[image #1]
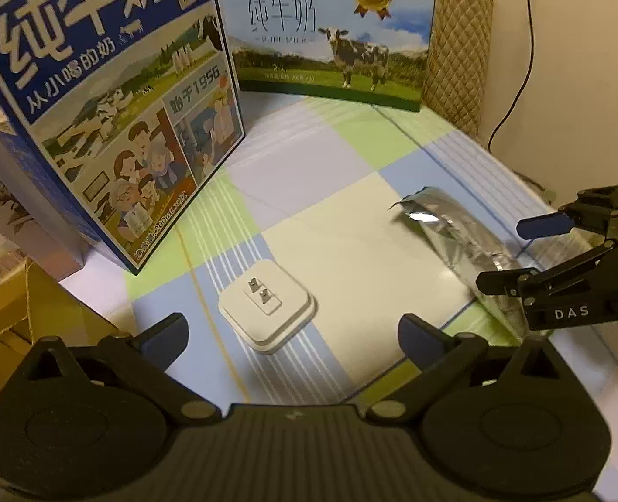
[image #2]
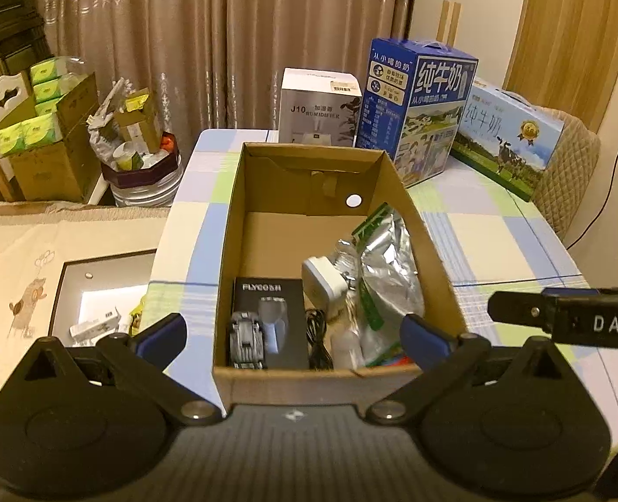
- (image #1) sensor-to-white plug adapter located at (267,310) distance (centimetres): 24.0
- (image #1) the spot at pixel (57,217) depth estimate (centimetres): 25.4
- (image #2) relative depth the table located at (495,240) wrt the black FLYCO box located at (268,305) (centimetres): 19.8
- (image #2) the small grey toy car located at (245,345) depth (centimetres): 29.6
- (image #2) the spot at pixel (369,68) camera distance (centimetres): 47.1
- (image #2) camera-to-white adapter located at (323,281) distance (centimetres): 36.4
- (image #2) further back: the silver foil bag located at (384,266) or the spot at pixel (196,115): spot at pixel (196,115)
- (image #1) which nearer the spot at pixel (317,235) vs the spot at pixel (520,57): spot at pixel (317,235)
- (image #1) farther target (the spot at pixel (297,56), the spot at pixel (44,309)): spot at pixel (297,56)
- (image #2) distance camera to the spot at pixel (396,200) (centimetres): 42.6
